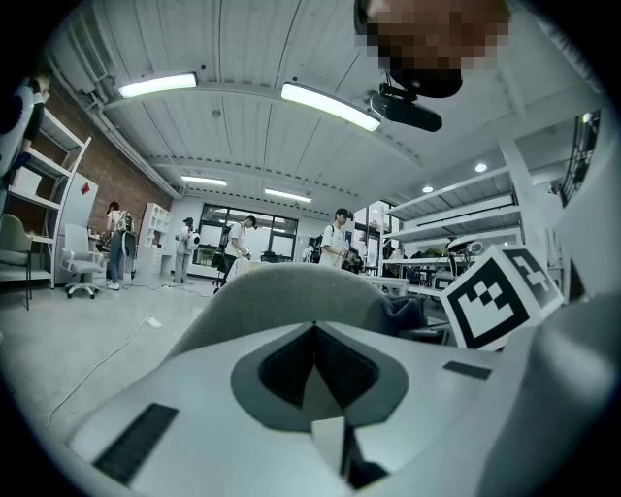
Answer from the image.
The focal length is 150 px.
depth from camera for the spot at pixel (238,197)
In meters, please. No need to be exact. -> 4.6
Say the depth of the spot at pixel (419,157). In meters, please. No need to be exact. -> 2.0
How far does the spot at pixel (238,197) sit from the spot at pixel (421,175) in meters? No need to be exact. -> 5.1
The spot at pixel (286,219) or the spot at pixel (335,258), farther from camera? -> spot at pixel (286,219)
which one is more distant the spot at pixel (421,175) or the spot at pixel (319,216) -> spot at pixel (319,216)
